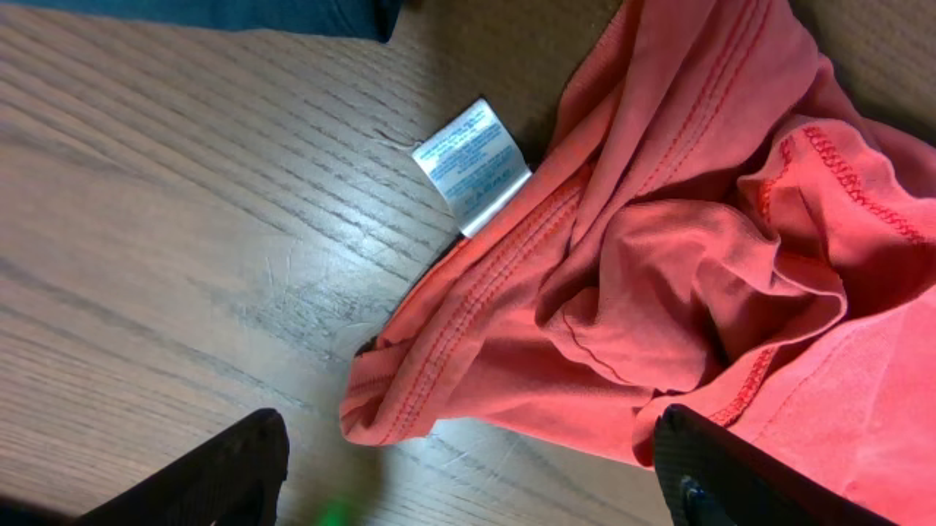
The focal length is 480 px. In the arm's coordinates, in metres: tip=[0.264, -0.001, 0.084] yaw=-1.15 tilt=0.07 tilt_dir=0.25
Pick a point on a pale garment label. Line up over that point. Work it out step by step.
Pale garment label: at (473, 162)
Spot straight below the gripper: (467, 274)
Offset right in the image: about 0.002 m
Offset up in the image: about 0.036 m
Image right, in the arm's axes = (cos(yaw), sin(yaw)) = (cos(-1.15), sin(-1.15)) = (0.408, -0.913)
Image up, in the arm's axes = (-sin(yaw), cos(yaw)) = (0.913, 0.408)
Move = offset right * image right + offset up * image up = 0.002 * (0.408, -0.913) + 0.036 * (0.913, 0.408) = (0.034, 0.013) m
New position = tip + move = (0.264, -0.001) + (0.034, 0.013) = (0.298, 0.012) m
Distance to move = sqrt(0.034^2 + 0.013^2) = 0.036 m
Lined up already (within 0.02 m)? 0.036 >= 0.02, so no
